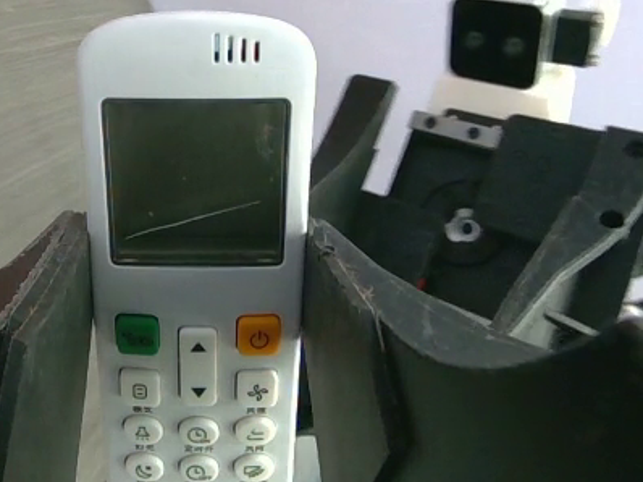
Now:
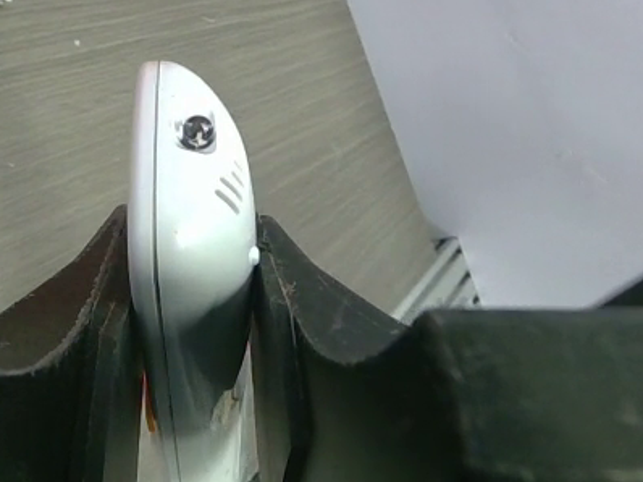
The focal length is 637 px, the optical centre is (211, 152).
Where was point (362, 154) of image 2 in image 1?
hidden
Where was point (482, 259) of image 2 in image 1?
hidden
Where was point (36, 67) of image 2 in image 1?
out of view
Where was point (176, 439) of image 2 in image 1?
moved
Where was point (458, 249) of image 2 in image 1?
hidden
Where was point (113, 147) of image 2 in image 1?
out of view
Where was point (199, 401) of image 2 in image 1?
moved
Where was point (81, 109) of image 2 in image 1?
out of view
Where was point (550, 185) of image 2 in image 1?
hidden
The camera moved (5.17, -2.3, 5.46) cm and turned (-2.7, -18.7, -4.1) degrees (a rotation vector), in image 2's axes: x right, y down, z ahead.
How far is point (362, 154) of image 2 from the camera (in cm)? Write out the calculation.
Same point in image 1: hidden, so can't triangulate
Estimated depth ≈ 60.3 cm
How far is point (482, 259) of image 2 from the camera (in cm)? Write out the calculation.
Same point in image 1: hidden, so can't triangulate
Estimated depth ≈ 68.9 cm
